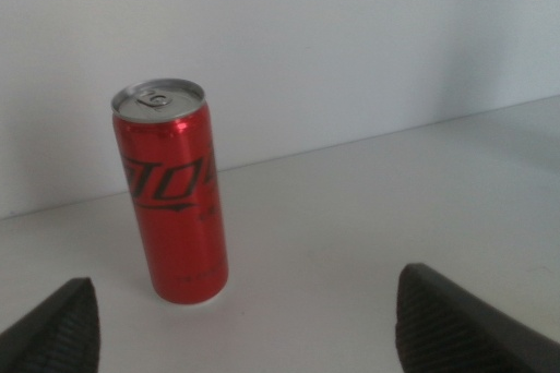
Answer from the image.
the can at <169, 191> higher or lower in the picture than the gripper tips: Higher.
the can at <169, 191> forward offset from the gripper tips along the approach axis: 16.0 centimetres.
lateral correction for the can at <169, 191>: Left.
